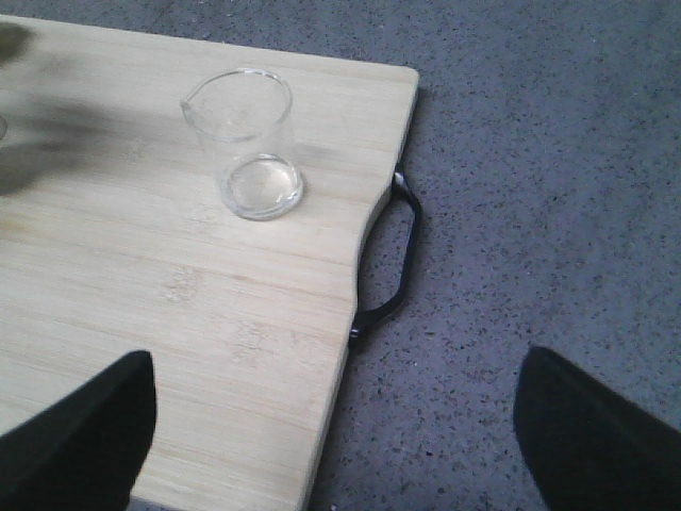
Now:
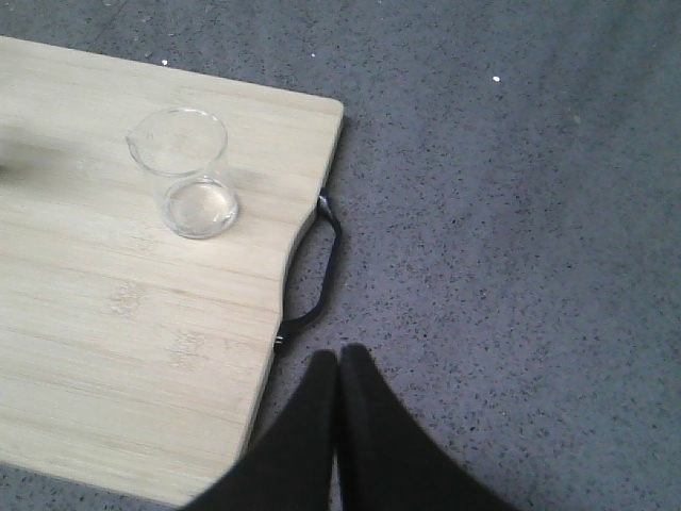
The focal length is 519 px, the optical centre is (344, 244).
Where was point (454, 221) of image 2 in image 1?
[556, 198]
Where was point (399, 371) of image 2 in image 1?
[499, 373]
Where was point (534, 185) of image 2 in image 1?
[651, 155]
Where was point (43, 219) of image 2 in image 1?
[95, 202]
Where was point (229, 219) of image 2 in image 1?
[294, 198]
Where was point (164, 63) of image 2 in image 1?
[223, 42]
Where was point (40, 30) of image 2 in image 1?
[99, 17]
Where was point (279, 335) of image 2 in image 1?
[354, 328]
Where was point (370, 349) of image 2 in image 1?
[462, 346]
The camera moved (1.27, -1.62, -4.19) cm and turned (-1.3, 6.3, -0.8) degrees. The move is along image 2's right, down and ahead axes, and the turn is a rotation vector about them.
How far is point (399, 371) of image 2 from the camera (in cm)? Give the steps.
In image 1: (499, 373)
Lens distortion: small
With the camera's turn undone = (499, 373) rotated by (1.3, -6.3, 0.8) degrees = (436, 359)
Parallax in x = 436 - 399 = 37 px
Pixels from centre = 436 - 344 = 92 px
Depth = (focal length · move right - pixels from centre · move ahead) / parallax = (519 · 1.27 - 92 · (-4.19)) / 37 = (659.13 - (-385.48)) / 37 = 1044.61 / 37 = 28.2 cm
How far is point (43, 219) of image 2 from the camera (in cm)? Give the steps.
In image 1: (95, 202)
Lens distortion: small
With the camera's turn undone = (95, 202) rotated by (1.3, -6.3, 0.8) degrees = (21, 183)
Parallax in y = 183 - 219 = -36 px
Pixels from centre = 183 - 244 = -61 px
Depth = (focal length · move down - pixels from centre · move ahead) / parallax = (519 · (-1.62) - (-61) · (-4.19)) / (-36) = (-840.78 - 255.59) / (-36) = -1096.37 / (-36) = 30.5 cm
